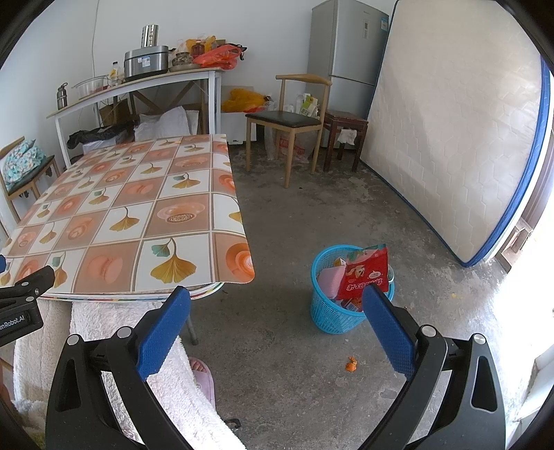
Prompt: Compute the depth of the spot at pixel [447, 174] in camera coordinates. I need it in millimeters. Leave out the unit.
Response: 956

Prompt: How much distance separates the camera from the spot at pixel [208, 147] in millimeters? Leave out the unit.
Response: 518

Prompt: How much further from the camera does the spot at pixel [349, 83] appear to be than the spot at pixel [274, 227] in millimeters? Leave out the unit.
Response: 494

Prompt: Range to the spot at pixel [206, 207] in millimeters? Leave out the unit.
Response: 305

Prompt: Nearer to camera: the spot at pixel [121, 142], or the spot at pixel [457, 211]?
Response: spot at pixel [457, 211]

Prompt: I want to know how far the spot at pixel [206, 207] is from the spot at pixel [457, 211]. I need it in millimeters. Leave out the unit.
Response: 1322

